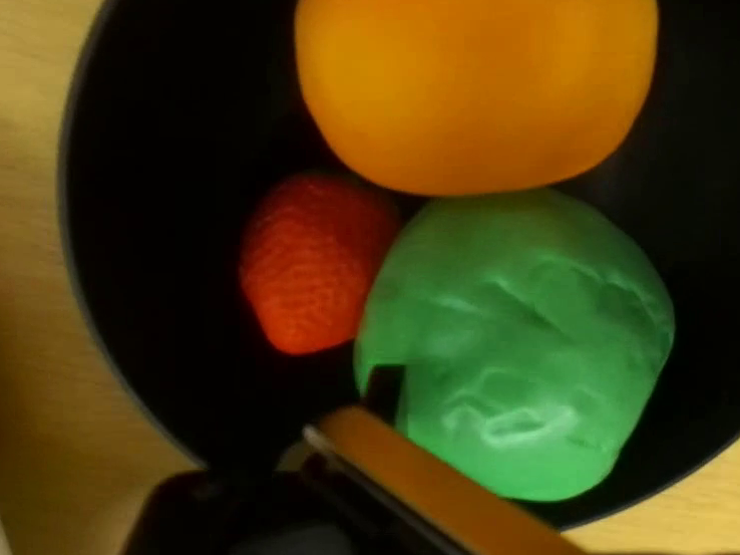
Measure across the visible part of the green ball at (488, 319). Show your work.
Physical span ≈ 6.8 cm
Edges: (383, 261), (645, 407)
Span in the image = sqrt((645 - 383)^2 + (407 - 261)^2) = 300 px
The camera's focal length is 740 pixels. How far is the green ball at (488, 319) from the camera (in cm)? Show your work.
Distance = focal length * physical span / span in the image = 740 * 6.8 / 300 = 16.8 cm
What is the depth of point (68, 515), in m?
0.264
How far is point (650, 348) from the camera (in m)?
0.165
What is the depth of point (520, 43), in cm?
13.3
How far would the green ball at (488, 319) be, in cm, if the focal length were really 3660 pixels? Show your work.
Distance = focal length * physical span / span in the image = 3660 * 6.8 / 300 = 83.0 cm
